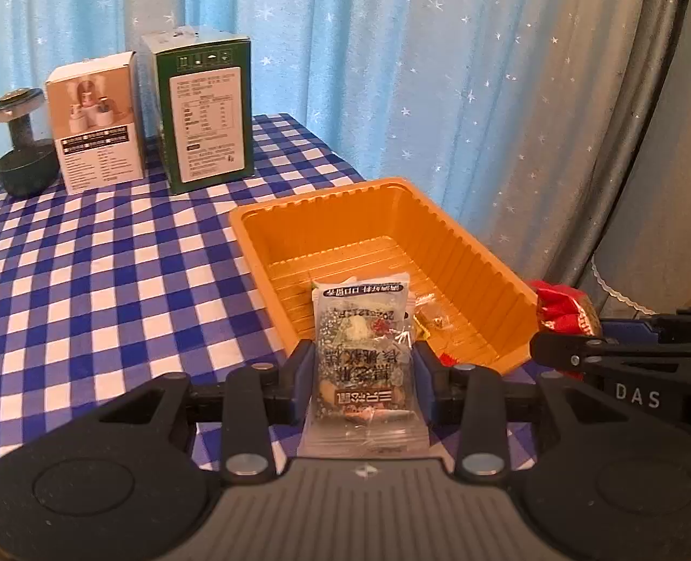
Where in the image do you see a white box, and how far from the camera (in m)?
(98, 124), 0.470 m

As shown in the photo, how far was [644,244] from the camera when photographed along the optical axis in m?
0.912

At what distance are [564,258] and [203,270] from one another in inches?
47.93

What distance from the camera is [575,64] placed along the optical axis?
0.844m

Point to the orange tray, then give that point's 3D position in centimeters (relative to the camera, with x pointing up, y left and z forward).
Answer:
(484, 260), at (1.8, -13.1, 36.5)

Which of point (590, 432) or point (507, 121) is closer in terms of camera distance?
point (590, 432)

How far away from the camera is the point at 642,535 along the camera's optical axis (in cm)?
3.7

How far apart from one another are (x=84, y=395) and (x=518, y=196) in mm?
1208

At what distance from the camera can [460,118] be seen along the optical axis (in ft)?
2.925

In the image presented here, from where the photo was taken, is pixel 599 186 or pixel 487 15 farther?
pixel 599 186

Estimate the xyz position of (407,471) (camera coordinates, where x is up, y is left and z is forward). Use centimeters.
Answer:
(-3.2, -1.0, 6.1)

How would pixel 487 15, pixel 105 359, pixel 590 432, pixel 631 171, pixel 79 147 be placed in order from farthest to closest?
pixel 631 171, pixel 487 15, pixel 79 147, pixel 105 359, pixel 590 432

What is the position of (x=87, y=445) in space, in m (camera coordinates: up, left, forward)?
(-0.032, 0.049, 0.060)

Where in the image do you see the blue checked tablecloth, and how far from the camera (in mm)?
(79,287), 374 mm

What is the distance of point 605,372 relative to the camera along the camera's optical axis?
4.95 inches

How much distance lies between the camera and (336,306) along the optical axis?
0.537 ft

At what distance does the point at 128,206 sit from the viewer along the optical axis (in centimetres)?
48.9

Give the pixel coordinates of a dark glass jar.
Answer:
(21, 147)

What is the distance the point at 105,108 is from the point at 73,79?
6.9 centimetres

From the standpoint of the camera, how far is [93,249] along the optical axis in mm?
421

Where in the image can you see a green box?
(203, 115)

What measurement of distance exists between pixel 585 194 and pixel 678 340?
1102mm
